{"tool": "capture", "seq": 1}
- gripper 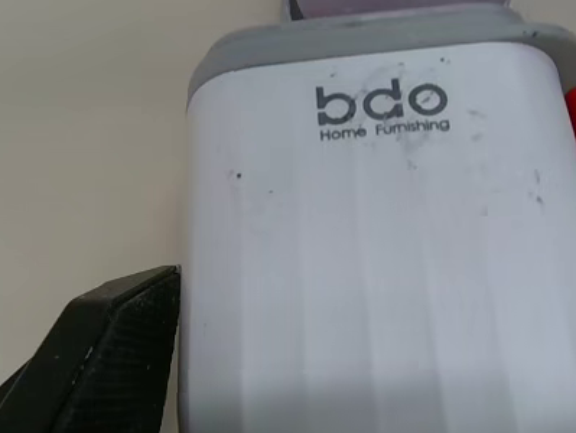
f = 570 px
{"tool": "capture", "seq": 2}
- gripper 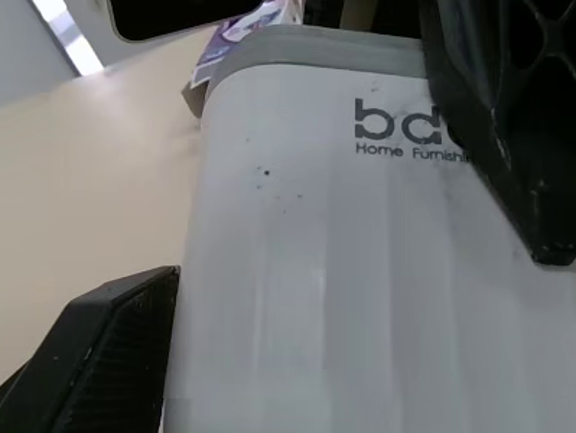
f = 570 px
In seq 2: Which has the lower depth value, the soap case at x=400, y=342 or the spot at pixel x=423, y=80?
The soap case at x=400, y=342
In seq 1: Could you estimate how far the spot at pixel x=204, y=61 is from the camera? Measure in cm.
Approximately 10 centimetres
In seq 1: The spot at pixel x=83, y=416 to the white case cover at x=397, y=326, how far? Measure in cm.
Approximately 4 centimetres
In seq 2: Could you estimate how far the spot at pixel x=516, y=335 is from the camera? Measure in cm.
Approximately 7 centimetres
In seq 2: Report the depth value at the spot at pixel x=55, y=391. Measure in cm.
Approximately 6 centimetres
